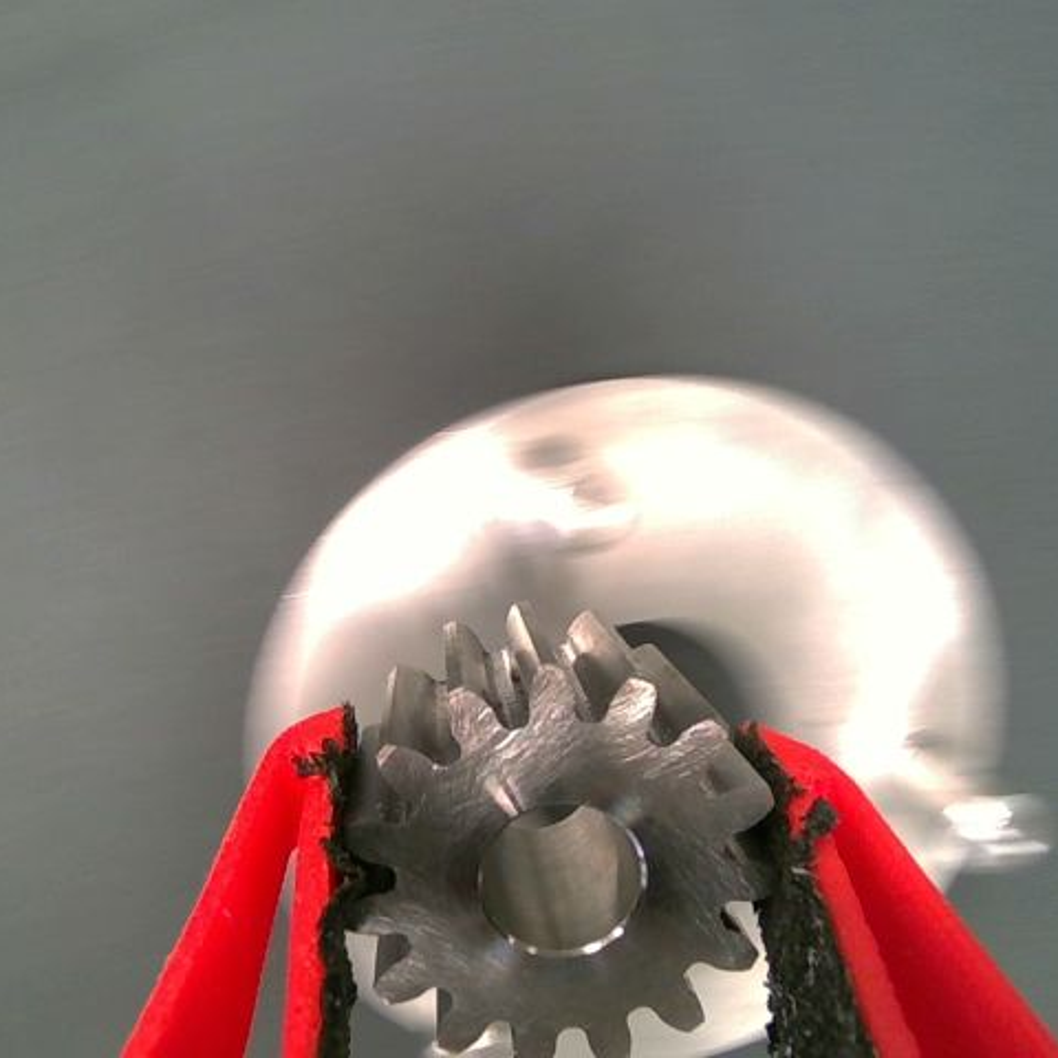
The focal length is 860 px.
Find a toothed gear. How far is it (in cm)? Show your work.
Location: (541, 732)
Edges: (351, 815), (744, 854)
Span in pixels = √((744 − 351)² + (854 − 815)²) = 395 px
Physical span ≈ 3.7 cm
Distance = focal length × physical span / span in pixels = 860 × 3.7 / 395 = 8.1 cm
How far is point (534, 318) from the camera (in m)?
0.15
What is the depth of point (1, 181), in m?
0.13
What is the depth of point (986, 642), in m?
0.17
